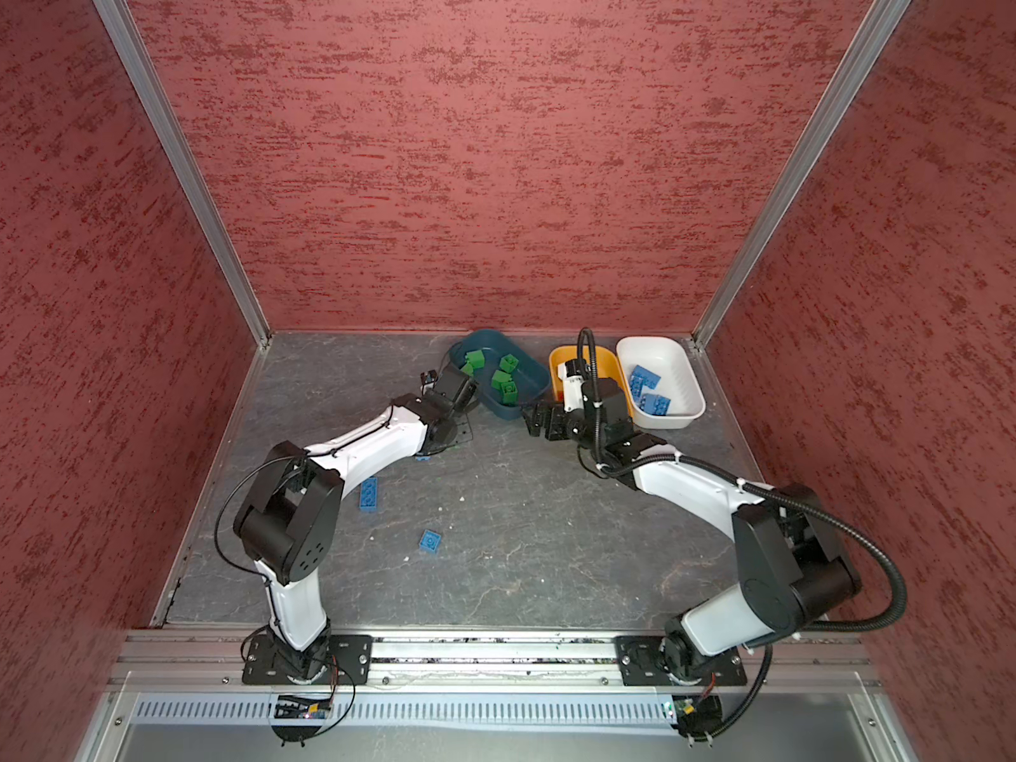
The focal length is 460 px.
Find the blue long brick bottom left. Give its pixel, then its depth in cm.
(430, 540), 87.5 cm
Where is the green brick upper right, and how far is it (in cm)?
(501, 380), 110.6 cm
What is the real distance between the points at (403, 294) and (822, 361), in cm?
90.0
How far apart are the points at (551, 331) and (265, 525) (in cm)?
94.6
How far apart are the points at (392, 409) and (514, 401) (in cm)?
48.6
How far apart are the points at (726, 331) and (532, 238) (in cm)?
56.7
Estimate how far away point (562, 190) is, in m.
0.95
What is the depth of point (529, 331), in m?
1.26
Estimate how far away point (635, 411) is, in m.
1.01
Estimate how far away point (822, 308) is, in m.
0.86
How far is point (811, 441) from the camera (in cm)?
89.5
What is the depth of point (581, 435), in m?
0.77
